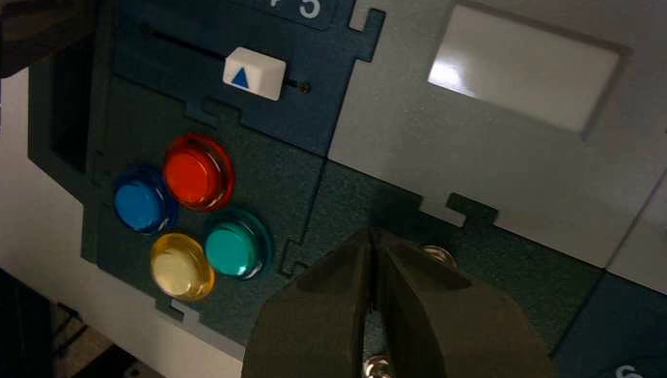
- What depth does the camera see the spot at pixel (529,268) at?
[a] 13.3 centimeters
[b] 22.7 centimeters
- [a] 13.3 centimeters
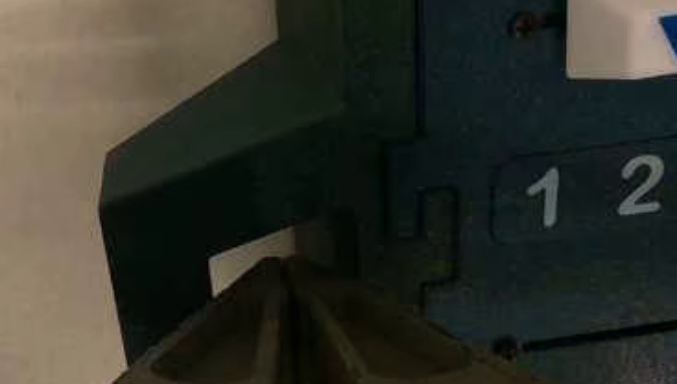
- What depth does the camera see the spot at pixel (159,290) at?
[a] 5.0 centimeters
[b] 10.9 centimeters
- [b] 10.9 centimeters
